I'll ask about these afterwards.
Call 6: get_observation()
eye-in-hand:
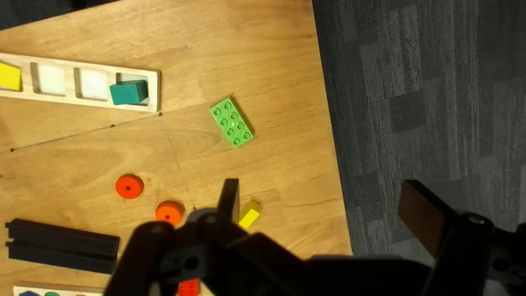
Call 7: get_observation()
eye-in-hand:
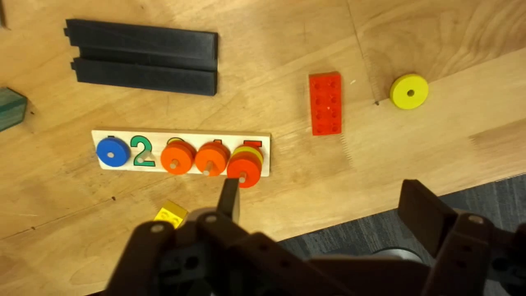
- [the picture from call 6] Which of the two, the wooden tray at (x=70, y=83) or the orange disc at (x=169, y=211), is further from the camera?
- The orange disc.
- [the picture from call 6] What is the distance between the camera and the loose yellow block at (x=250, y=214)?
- 44 centimeters.
